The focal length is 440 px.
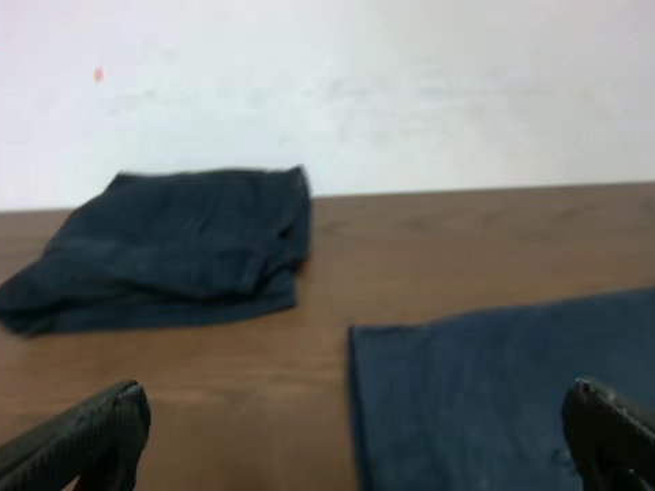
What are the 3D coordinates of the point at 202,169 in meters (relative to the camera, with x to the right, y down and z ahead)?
(-0.161, -0.098, 0.587)

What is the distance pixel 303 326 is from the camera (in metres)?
0.38

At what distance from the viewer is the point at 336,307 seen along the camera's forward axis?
405 millimetres

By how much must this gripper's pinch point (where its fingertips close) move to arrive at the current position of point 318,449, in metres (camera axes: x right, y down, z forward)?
(-0.011, 0.095, 0.185)

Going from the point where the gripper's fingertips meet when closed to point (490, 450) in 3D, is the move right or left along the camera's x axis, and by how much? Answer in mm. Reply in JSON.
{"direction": "right", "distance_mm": 90}

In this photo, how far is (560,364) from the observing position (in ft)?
1.00

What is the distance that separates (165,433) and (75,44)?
445 millimetres

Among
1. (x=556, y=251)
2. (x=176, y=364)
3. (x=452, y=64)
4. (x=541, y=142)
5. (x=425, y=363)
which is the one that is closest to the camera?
(x=425, y=363)

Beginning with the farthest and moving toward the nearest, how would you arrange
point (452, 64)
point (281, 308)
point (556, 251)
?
1. point (452, 64)
2. point (556, 251)
3. point (281, 308)

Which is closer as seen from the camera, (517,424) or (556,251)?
(517,424)

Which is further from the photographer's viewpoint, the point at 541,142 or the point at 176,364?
the point at 541,142

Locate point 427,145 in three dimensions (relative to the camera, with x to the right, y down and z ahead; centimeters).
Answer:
(13.7, -13.6, 59.5)

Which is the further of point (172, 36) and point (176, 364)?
point (172, 36)

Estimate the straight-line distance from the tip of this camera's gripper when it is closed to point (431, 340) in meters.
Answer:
0.23

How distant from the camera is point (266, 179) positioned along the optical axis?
529 millimetres

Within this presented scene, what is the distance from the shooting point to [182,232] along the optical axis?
47.1cm

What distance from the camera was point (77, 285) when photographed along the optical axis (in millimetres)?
364

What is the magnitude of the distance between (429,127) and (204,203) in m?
0.30

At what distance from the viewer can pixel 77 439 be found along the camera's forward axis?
0.07 m

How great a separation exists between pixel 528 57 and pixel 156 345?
0.54 meters

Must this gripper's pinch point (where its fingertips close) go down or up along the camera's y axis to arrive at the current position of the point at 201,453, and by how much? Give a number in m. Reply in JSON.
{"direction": "down", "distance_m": 0.096}

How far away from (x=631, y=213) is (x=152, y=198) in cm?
60.7

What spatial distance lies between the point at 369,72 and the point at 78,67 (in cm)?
33.6

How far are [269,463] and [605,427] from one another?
9.30 inches

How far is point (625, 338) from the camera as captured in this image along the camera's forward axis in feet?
1.06

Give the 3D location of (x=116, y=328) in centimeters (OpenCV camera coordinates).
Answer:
(-17.6, 6.9, 38.2)

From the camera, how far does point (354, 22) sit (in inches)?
20.52
